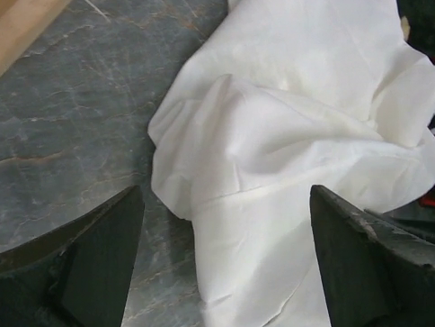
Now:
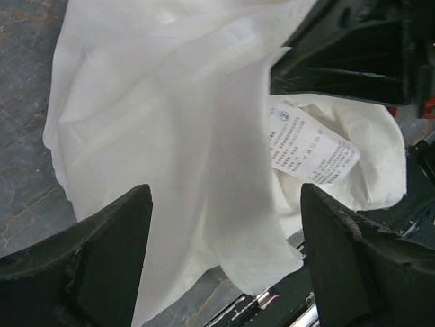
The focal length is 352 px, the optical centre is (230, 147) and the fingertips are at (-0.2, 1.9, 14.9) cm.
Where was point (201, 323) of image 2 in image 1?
out of view
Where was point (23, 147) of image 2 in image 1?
[129, 124]
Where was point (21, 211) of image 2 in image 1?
[104, 179]
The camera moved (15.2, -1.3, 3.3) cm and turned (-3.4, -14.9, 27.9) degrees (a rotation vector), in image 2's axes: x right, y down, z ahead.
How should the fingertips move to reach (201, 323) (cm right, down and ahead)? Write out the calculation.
Match in image 1: out of view, so can't triangulate
Depth ≈ 28.7 cm
Right of the camera ≈ -2.3 cm
Down from the camera ≈ 14.5 cm
Offset = (right, down, depth) - fingertips = (-2.3, 14.5, 28.7) - (-0.2, 1.9, 14.9) = (-2.1, 12.6, 13.8) cm
Is that point where the fingertips would close? no
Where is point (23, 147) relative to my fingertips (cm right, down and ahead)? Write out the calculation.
Match in image 1: (129, 124)
Lens distortion: small
Without the rotation = (129, 124) rotated by (3.4, 14.9, -27.9) degrees = (216, 132)
Disparity in x = 216 - 23 = 193 px
Pixels from centre = 216 - 230 = -14 px
Depth = (focal length · move right - pixels from centre · move ahead) / disparity = (352 · 15.2 - (-14) · 3.3) / 193 = (5350.4 - (-46.2)) / 193 = 5396.6 / 193 = 28.0 cm
Right of the camera = (x - centre x) · depth / focal length = (23 - 230) · 28.0 / 352 = -16.5 cm
Down from the camera = (y - centre y) · depth / focal length = (147 - 147) · 28.0 / 352 = 0.0 cm
Offset = (right, down, depth) - fingertips = (-16.5, 0.0, 28.0) - (-0.2, 1.9, 14.9) = (-16.3, -1.9, 13.1) cm
Is that point where the fingertips would close? no
